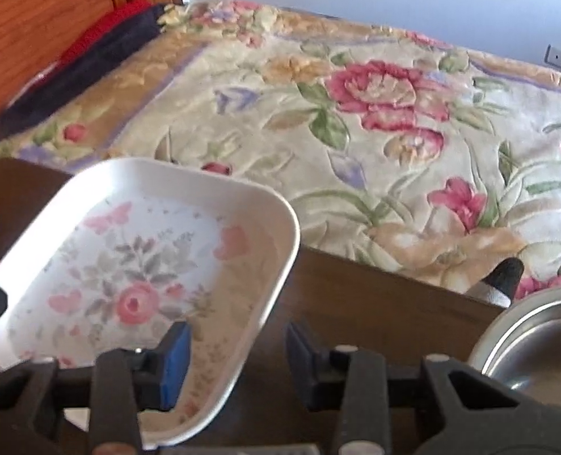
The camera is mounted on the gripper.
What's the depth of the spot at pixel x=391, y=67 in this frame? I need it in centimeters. About 87.2 cm from the camera.
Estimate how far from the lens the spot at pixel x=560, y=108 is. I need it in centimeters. I'd say 77.5 cm.
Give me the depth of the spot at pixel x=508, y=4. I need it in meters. 1.327 m, roughly.
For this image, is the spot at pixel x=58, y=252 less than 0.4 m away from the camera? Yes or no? yes
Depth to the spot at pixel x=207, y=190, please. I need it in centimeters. I'd say 20.3 cm.
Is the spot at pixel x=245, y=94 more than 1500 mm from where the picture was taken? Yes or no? no
